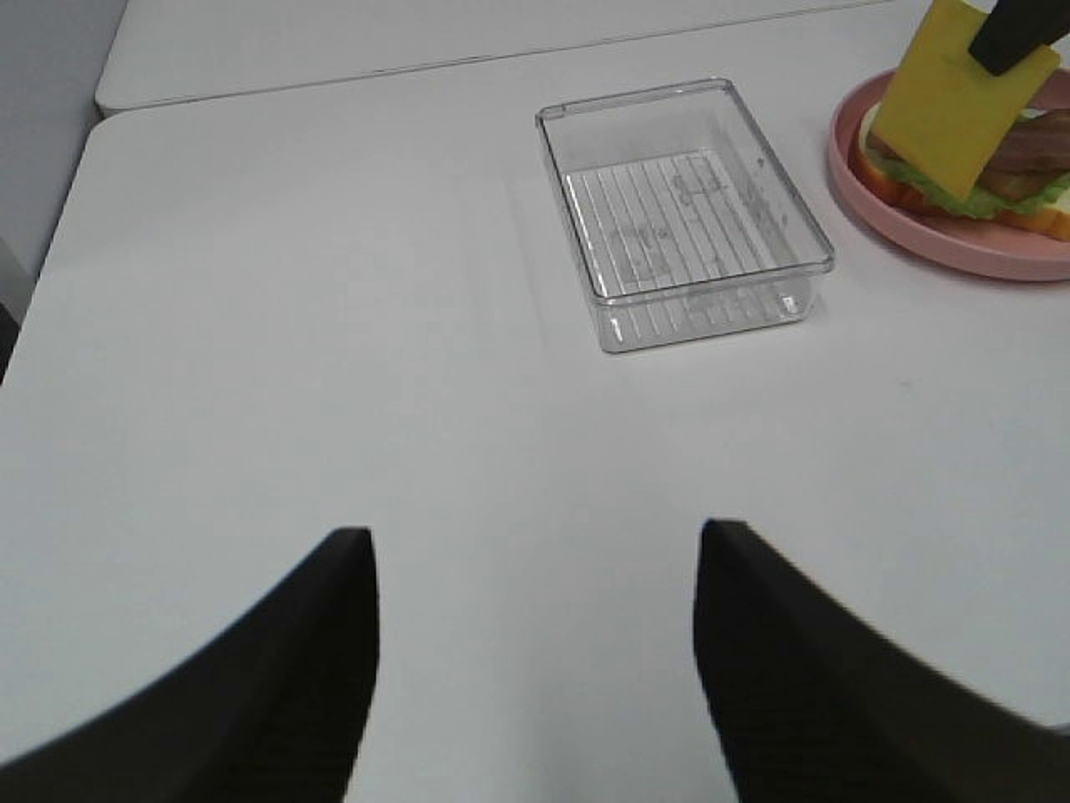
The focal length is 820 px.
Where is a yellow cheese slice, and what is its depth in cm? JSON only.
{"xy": [948, 112], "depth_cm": 46.6}
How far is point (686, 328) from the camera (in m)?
0.47
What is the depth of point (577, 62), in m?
0.68
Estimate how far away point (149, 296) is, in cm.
53.0
